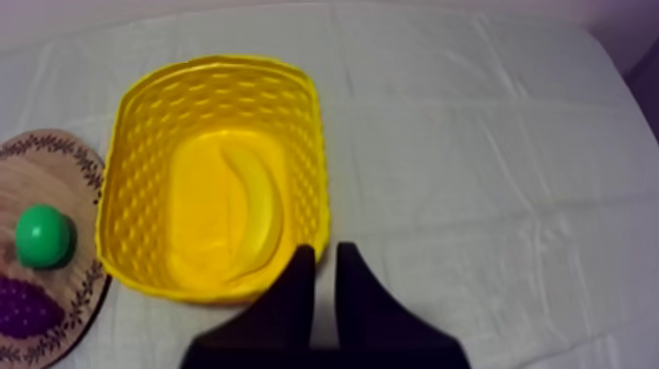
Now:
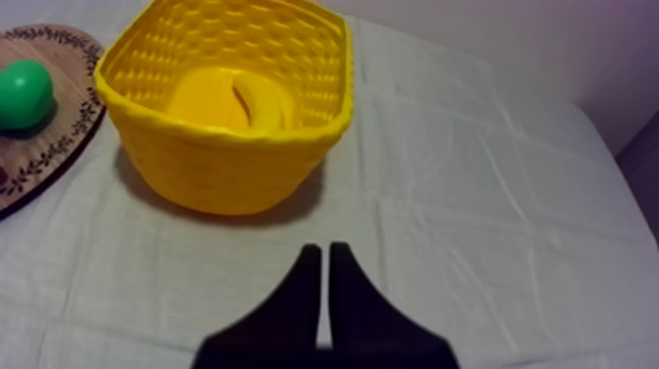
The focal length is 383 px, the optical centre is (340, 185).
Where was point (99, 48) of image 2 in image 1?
[87, 149]
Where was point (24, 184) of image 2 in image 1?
[80, 316]
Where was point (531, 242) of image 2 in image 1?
[536, 235]
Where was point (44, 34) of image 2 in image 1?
[32, 145]
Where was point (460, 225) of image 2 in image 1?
[462, 240]
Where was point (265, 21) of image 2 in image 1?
[230, 84]
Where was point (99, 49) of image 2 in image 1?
[87, 151]
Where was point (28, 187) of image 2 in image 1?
[86, 318]
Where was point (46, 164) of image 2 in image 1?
[90, 292]
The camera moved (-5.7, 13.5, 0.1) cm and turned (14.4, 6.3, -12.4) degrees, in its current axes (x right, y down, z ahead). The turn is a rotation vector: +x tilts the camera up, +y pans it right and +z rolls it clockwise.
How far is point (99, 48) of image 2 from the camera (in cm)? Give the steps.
Same point in image 1: (87, 149)
Lens distortion: too large to triangulate
Estimated depth: about 34.5 cm
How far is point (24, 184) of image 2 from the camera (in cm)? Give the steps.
Same point in image 1: (80, 316)
Lens distortion: too large to triangulate
Estimated depth: about 23.0 cm
